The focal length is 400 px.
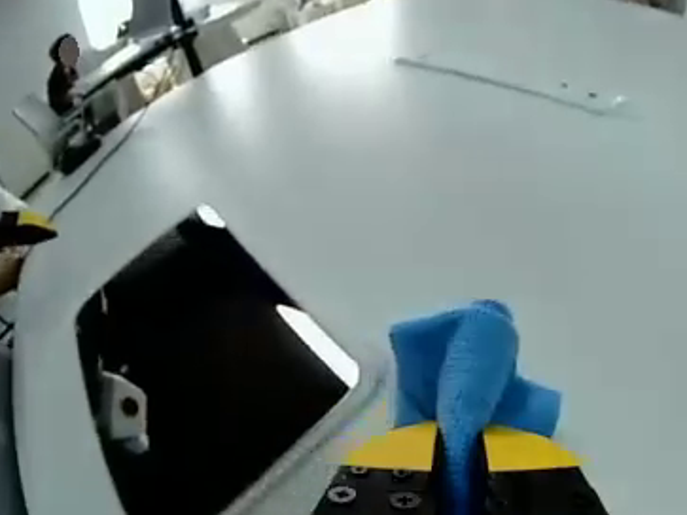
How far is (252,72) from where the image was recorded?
62.5 cm

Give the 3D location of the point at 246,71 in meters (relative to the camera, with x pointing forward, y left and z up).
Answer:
(0.647, 0.188, 0.324)

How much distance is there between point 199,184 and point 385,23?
50.0 centimetres

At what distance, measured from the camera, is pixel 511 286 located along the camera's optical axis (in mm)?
195

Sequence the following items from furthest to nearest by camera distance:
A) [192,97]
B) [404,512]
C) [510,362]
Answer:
1. [192,97]
2. [510,362]
3. [404,512]

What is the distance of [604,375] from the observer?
0.146 metres

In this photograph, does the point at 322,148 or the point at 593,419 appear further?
the point at 322,148

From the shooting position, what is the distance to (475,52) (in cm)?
44.7

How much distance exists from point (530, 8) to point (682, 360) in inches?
27.76

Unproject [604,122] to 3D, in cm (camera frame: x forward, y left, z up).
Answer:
(27.5, -21.8, 11.9)

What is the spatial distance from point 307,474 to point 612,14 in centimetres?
81.1

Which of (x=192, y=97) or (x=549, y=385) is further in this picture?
(x=192, y=97)

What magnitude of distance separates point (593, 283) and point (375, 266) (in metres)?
0.124

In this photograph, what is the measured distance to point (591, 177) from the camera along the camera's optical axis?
234mm

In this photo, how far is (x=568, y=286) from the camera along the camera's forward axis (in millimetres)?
184

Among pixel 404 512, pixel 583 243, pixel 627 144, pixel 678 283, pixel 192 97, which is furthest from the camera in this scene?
pixel 192 97

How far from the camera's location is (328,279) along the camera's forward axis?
0.239 metres

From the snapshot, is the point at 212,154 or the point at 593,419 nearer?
the point at 593,419

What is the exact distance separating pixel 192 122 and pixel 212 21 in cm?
181.0

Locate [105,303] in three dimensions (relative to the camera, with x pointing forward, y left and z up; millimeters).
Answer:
(287, 201, -38)

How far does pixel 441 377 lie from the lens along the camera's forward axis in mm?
113

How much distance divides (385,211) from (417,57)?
12.26 inches

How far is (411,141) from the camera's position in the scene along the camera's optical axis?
0.321 m
